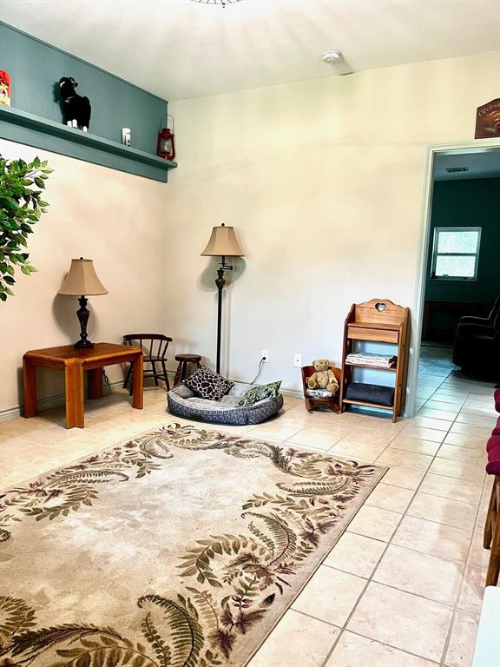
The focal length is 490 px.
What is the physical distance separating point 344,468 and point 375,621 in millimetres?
1300

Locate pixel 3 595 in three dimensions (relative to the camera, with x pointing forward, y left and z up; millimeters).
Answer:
(1744, 870, -926)

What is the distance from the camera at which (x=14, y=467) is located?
2861 millimetres

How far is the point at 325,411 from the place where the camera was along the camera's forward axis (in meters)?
4.17

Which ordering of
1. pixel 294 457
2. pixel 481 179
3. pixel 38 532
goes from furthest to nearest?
1. pixel 481 179
2. pixel 294 457
3. pixel 38 532

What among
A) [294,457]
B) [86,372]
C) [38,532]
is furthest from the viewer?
[86,372]

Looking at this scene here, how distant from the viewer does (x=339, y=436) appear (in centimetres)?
355

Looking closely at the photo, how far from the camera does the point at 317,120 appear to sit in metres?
4.30

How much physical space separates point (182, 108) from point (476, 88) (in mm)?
2749

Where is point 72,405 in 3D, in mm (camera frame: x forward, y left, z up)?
(3535, 1273, -513)

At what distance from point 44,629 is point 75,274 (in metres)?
2.82

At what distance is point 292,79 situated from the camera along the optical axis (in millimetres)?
4309

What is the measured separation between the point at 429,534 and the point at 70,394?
2498mm

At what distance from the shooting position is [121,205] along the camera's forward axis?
463cm

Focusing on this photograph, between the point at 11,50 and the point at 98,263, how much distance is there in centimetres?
170

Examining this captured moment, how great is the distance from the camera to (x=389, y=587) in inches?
73.2

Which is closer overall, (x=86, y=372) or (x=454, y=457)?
(x=454, y=457)

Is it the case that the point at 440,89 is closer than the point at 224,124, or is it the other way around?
the point at 440,89

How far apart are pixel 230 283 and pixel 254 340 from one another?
2.04 ft

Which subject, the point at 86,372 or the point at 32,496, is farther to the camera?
the point at 86,372

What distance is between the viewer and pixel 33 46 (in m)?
3.68

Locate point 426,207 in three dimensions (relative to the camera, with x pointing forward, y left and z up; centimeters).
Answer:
(391, -140, 100)

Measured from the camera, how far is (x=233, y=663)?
1.48m
